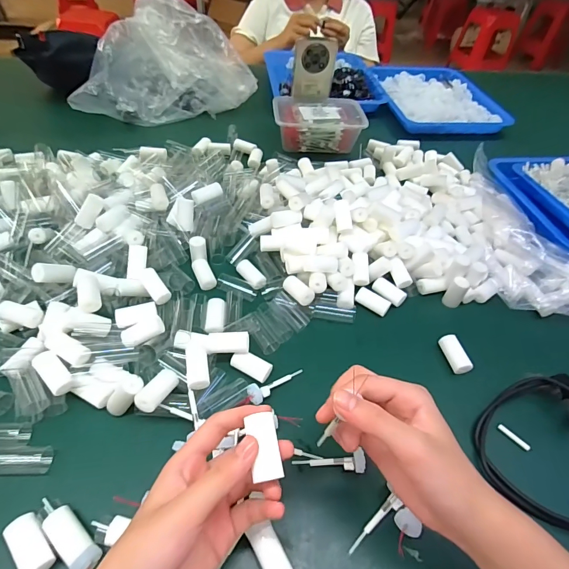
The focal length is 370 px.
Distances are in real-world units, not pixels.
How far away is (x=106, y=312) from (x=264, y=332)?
170 millimetres

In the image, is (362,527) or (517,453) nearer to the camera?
(362,527)

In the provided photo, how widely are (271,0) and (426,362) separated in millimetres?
1226

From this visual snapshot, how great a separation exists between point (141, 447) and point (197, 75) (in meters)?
0.710

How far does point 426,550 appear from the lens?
29.8 cm

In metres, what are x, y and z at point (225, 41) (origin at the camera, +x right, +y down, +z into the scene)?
(-0.121, -0.495, 0.762)

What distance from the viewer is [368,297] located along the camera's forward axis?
0.463 meters

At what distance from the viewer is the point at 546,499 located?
0.332m

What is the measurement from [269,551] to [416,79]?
106.2 cm

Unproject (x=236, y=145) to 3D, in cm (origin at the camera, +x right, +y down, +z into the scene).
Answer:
(-8.9, -26.0, 70.0)

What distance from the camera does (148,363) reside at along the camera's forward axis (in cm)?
38.2

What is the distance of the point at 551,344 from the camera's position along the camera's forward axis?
46.7 centimetres

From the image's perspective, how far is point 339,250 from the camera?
480 mm

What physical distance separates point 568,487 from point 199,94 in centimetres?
87.8

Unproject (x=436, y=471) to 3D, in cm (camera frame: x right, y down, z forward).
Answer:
(9.1, 11.3, 22.5)

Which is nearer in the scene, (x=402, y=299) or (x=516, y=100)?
(x=402, y=299)

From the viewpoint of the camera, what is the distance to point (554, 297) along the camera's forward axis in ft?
1.533

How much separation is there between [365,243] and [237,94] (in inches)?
20.03

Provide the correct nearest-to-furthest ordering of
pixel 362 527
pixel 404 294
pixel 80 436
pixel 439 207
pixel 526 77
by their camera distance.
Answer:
pixel 362 527 < pixel 80 436 < pixel 404 294 < pixel 439 207 < pixel 526 77

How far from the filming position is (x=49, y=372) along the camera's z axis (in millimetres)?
348

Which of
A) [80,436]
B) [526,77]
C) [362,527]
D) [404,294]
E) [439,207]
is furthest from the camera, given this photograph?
[526,77]

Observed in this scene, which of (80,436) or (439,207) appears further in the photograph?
(439,207)

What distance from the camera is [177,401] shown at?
0.360 meters
